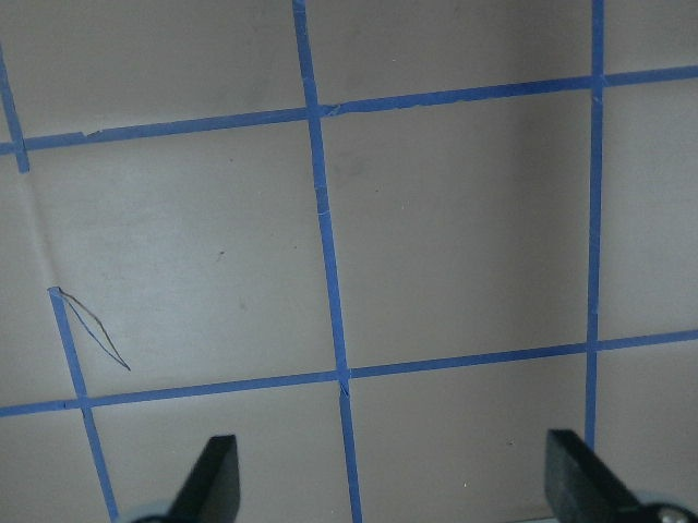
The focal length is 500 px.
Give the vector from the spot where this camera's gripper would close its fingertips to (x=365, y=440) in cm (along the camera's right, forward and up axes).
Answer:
(-0.1, 34.0, -12.1)

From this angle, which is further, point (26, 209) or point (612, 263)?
point (612, 263)

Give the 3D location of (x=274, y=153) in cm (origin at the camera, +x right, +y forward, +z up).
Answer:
(-6.9, 42.8, 8.9)

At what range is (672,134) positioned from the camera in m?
0.44

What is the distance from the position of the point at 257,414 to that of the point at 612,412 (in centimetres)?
35.1

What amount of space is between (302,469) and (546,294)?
0.29 m

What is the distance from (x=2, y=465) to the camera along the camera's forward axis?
19.41 inches

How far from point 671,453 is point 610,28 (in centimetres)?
42.1

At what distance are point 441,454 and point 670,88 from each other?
1.299 ft

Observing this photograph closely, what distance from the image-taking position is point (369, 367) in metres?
0.48

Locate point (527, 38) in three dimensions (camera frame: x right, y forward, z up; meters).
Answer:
(0.141, 0.413, 0.180)

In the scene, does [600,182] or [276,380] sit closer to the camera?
[600,182]

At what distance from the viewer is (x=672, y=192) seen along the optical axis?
448 mm

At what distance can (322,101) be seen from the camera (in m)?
0.42

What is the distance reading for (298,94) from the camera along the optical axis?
41.7cm

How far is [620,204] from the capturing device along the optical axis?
0.45 metres

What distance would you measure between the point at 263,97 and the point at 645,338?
0.42 metres

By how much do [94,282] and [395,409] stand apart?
0.30m

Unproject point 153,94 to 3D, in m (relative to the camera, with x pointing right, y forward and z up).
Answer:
(-0.166, 0.413, 0.134)

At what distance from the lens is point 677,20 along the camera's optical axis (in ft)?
1.35

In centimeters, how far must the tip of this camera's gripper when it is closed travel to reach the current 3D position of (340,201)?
30.2

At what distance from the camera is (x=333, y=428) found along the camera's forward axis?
496 mm

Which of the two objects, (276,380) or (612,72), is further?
(276,380)

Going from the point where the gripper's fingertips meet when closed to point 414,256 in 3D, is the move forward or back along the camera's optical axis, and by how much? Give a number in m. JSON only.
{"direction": "forward", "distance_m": 0.295}

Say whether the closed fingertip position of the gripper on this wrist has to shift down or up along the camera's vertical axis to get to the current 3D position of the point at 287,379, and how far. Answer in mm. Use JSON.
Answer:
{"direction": "down", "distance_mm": 56}
